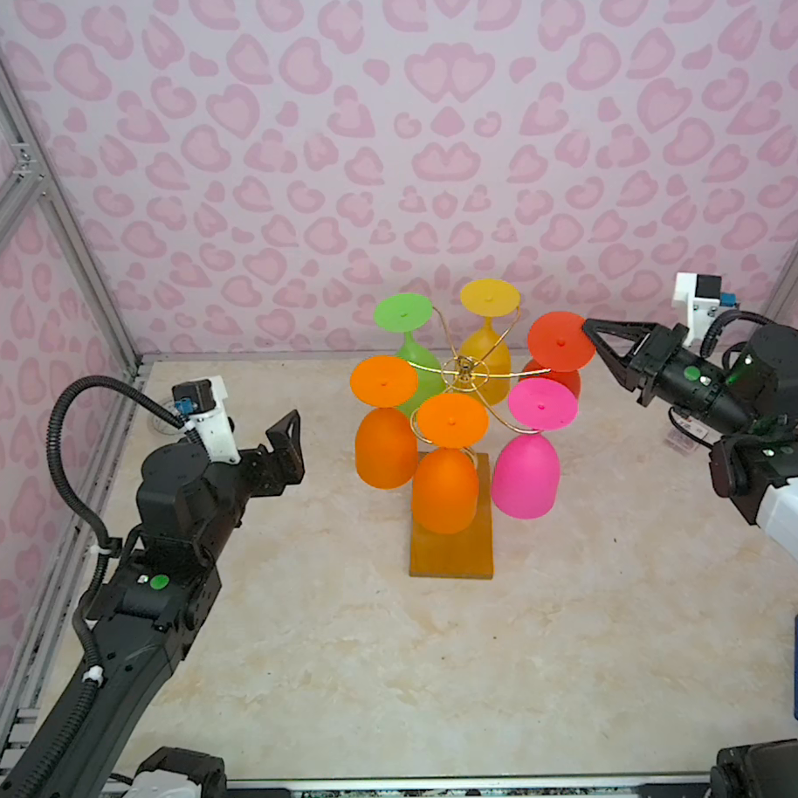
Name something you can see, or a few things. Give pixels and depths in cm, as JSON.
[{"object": "gold wire glass rack", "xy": [432, 555], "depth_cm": 94.7}]
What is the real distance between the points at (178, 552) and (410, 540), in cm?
44.9
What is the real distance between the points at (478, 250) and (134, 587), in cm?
76.8
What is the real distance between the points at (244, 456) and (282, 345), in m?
0.616
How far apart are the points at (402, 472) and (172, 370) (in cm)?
62.6
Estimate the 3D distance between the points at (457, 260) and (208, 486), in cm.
67.7
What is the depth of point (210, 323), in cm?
120.9
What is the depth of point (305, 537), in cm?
99.1
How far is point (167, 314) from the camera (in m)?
1.194
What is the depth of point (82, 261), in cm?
106.7
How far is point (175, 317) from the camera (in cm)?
119.9
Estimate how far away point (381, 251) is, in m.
1.094
